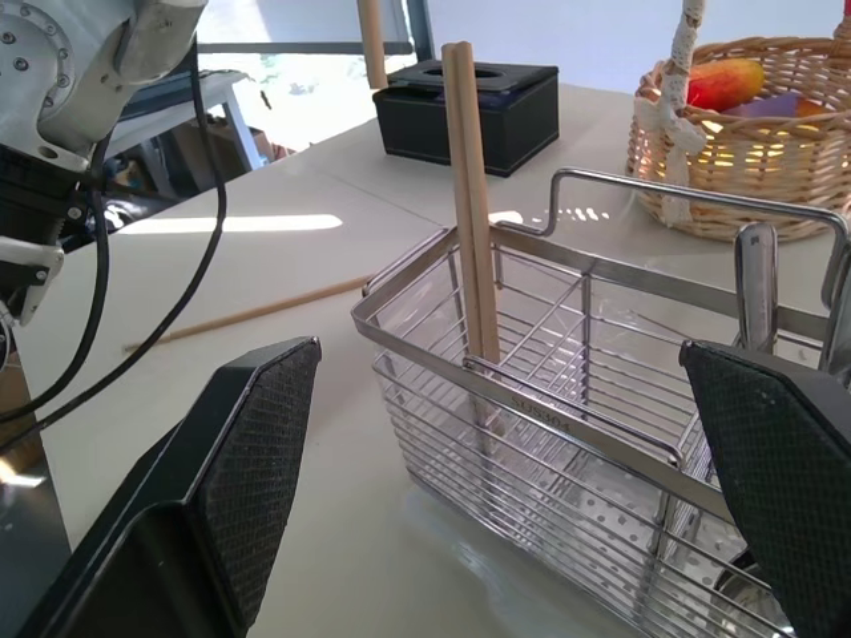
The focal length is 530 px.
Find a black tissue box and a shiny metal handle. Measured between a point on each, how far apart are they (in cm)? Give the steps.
Black tissue box: at (523, 117), depth ≈ 59.6 cm
Shiny metal handle: at (754, 285), depth ≈ 18.4 cm
Difference in the image plane ≈ 21.7 cm
Depth difference = 59.6 − 18.4 = 41.2 cm
Total distance = √(difference in the image plane² + depth difference²) = √(21.7² + 41.2²) = 46.6 cm
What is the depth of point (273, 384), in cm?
7.8
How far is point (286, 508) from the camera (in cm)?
8.1
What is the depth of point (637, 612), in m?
0.229
